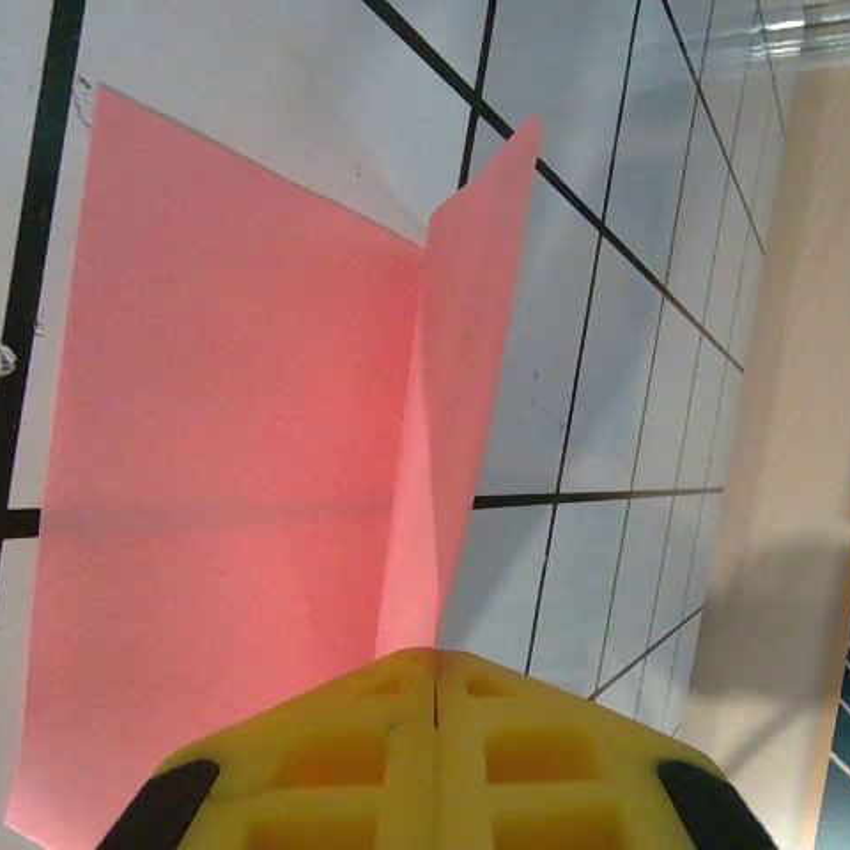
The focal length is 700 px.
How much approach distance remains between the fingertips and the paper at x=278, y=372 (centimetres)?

About 5.0 centimetres.

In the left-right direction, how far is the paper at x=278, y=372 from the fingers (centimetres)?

It's 2.6 centimetres left.

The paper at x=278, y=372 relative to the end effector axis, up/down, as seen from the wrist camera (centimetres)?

Nudge it 2.5 centimetres up.

